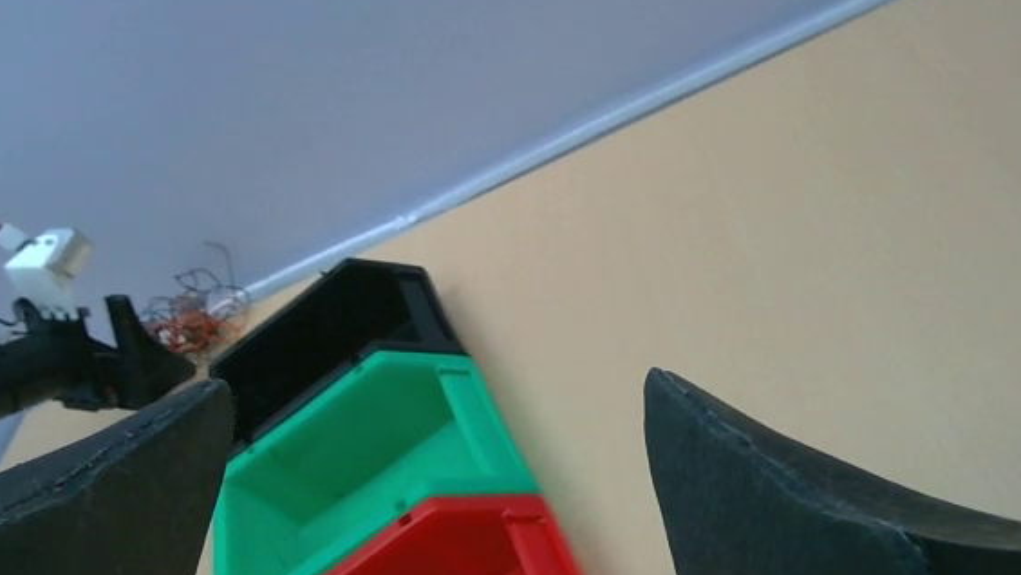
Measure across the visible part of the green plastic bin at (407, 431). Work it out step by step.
Physical span ≈ 17.6 cm
Edge pixels: (216, 536), (493, 403)
Apparent span = √((493 - 216)² + (536 - 403)²) = 307 px
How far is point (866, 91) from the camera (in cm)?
47.3
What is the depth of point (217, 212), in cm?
72.7
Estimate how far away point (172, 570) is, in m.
0.12
